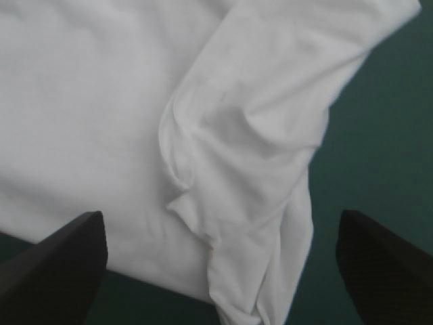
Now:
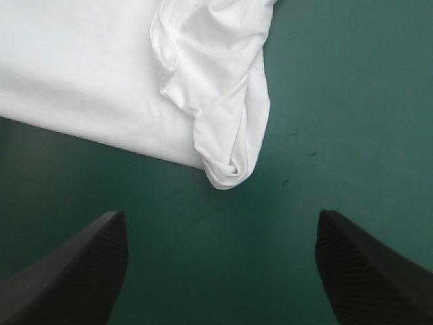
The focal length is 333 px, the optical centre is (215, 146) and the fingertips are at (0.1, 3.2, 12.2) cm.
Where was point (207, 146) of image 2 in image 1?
[226, 289]
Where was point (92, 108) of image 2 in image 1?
[72, 216]
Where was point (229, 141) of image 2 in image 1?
[255, 282]
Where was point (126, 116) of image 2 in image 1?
[117, 231]
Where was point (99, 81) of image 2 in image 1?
[85, 182]
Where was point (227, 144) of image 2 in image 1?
[252, 286]
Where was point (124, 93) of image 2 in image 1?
[118, 200]
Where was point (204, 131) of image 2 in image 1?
[223, 270]
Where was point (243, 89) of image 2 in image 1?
[280, 215]
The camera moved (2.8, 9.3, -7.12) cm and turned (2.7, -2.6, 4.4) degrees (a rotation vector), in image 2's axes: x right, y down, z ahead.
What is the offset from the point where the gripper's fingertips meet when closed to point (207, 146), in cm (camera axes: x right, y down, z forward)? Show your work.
In image 1: (226, 289)
Lens distortion: small
Without the rotation = (226, 289) rotated by (-2.7, 2.6, -4.4) degrees = (253, 307)
Disparity in y = 307 - 146 = 161 px
Pixels from centre = 307 - 146 = 161 px
Depth = (focal length × move down - pixels from centre × move ahead) / disparity = (333 × 9.3 - 161 × (-7.12)) / 161 = (3096.9 - (-1146.32)) / 161 = 4243.22 / 161 = 26.4 cm
Right of the camera = (x - centre x) × depth / focal length = (207 - 215) × 26.4 / 333 = -0.6 cm
Down from the camera = (y - centre y) × depth / focal length = (146 - 146) × 26.4 / 333 = 0.0 cm
From the fingertips = (right, down, depth) - fingertips = (-0.6, 0.0, 26.4) - (0.1, 3.2, 12.2) = (-0.7, -3.2, 14.2) cm
Would closing now pinch that exact spot? no
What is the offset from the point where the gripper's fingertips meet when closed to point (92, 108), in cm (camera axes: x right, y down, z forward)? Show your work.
In image 1: (72, 216)
Lens distortion: small
Without the rotation = (72, 216) rotated by (-2.7, 2.6, -4.4) degrees = (94, 241)
Disparity in y = 241 - 108 = 133 px
Pixels from centre = 241 - 146 = 95 px
Depth = (focal length × move down - pixels from centre × move ahead) / disparity = (333 × 9.3 - 95 × (-7.12)) / 133 = (3096.9 - (-676.4)) / 133 = 3773.3 / 133 = 28.4 cm
Right of the camera = (x - centre x) × depth / focal length = (92 - 215) × 28.4 / 333 = -10.5 cm
Down from the camera = (y - centre y) × depth / focal length = (108 - 146) × 28.4 / 333 = -3.2 cm
From the fingertips = (right, down, depth) - fingertips = (-10.5, -3.2, 28.4) - (0.1, 3.2, 12.2) = (-10.6, -6.4, 16.2) cm
Would closing now pinch that exact spot? no
